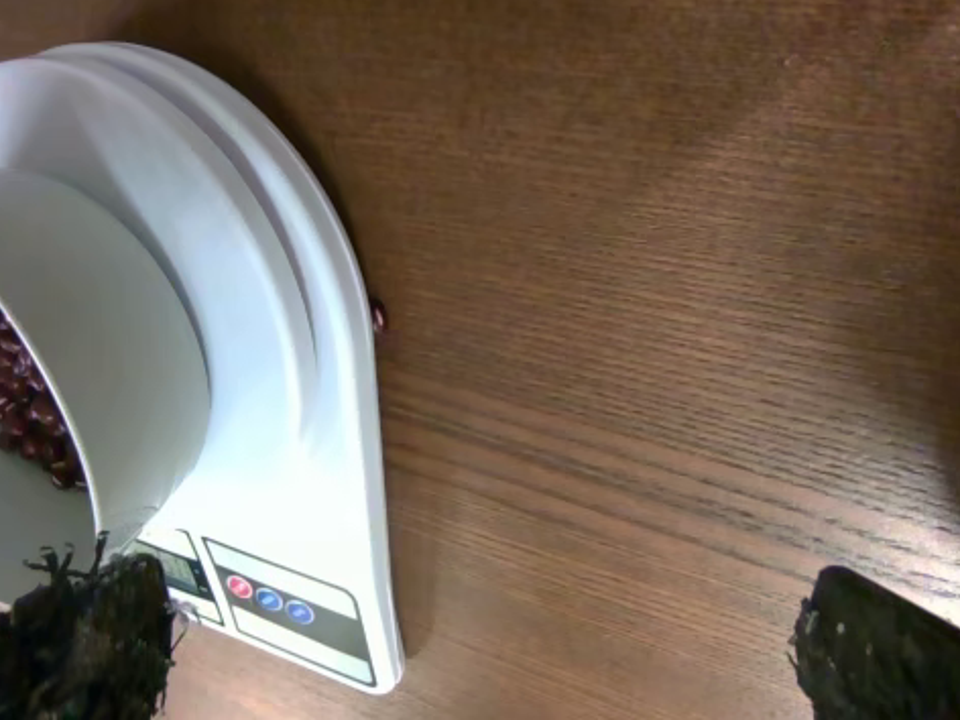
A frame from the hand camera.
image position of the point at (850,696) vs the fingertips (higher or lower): lower
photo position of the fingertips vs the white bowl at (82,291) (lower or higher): lower
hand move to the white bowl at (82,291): 9.0 centimeters left, 2.4 centimeters up and 6.2 centimeters forward
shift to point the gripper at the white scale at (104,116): 9.6 centimeters left and 5.7 centimeters up
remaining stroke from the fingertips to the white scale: 9.7 centimeters
